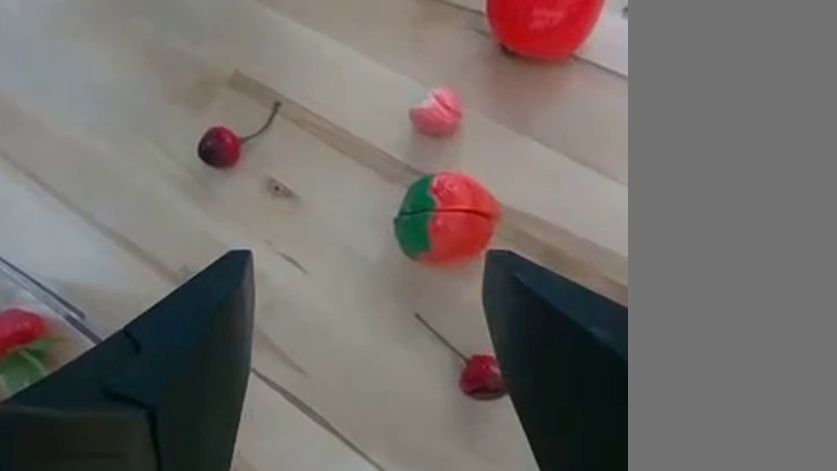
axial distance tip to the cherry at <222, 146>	8.5 inches
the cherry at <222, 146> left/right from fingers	2.6 inches to the left
